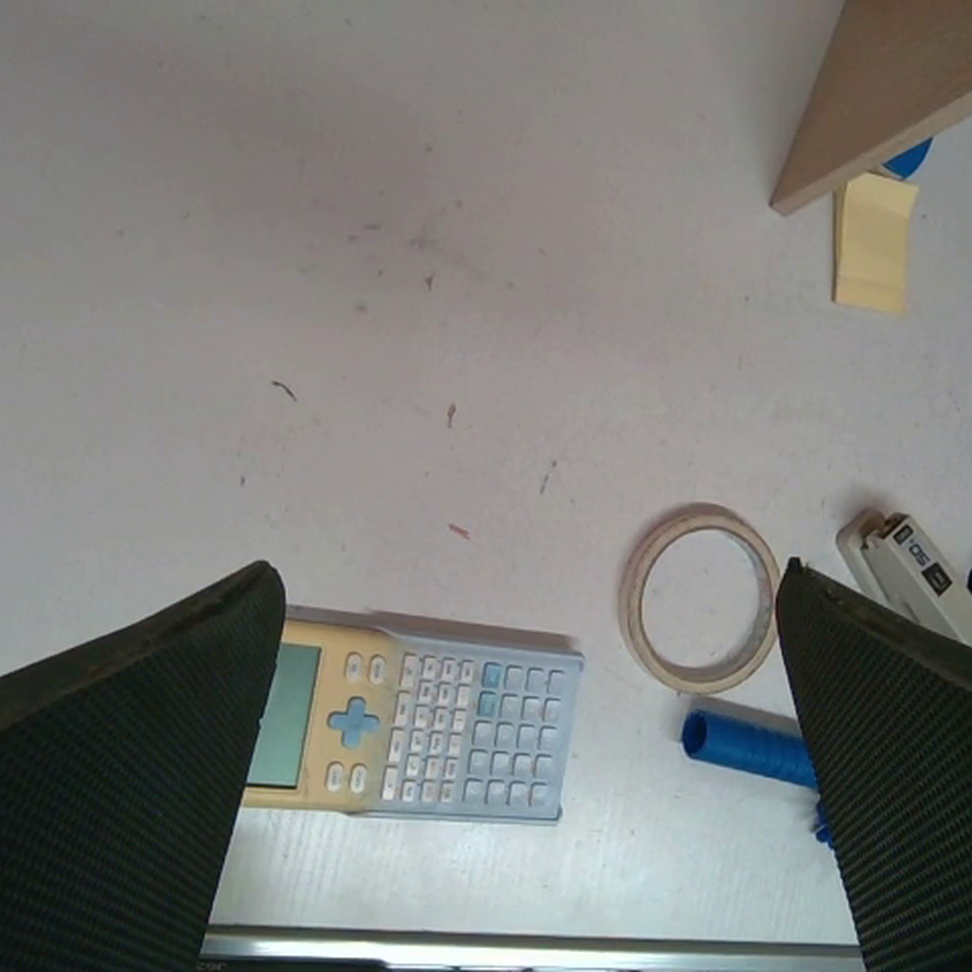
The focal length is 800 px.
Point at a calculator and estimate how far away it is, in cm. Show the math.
Location: (389, 723)
Endpoints: (403, 816), (424, 637)
Span in the image = √((424 − 403)² + (816 − 637)²) = 180 px
True span ≈ 7.8 cm
Depth = focal length × true span / span in the image = 800 × 7.8 / 180 = 34.7 cm
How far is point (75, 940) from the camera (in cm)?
8.2
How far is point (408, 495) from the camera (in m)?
0.365
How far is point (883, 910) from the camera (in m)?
0.106
